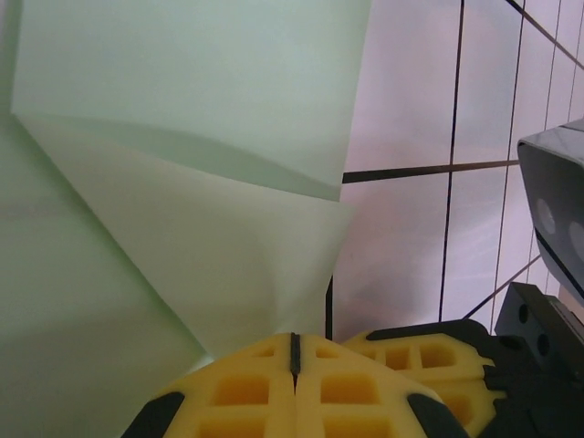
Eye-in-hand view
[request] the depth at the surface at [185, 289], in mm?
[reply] 90 mm
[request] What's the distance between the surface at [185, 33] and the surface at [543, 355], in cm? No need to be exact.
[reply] 13 cm
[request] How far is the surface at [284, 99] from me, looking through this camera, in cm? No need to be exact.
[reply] 11 cm
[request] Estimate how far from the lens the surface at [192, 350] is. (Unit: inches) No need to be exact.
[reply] 4 in
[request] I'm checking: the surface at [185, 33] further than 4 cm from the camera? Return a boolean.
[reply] true
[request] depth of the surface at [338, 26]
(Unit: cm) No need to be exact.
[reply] 12 cm
